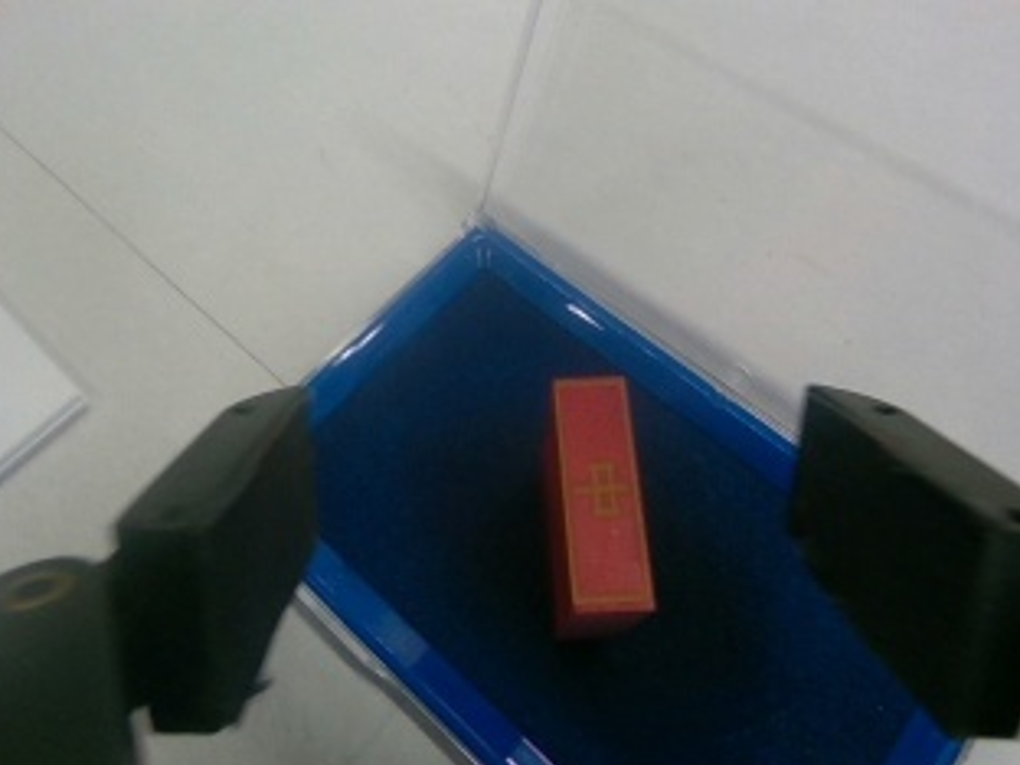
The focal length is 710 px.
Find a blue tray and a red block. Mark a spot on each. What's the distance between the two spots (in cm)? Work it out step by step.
Blue tray: at (743, 694), depth ≈ 12.2 cm
Red block: at (599, 537), depth ≈ 9.7 cm
Gap in the image plane ≈ 4.3 cm
Depth gap = 12.2 − 9.7 = 2.5 cm
Distance = √(gap in the image plane² + depth gap²) = √(4.3² + 2.5²) = 5.0 cm
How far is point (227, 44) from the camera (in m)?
0.215
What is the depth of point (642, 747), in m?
0.119
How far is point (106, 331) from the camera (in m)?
0.173
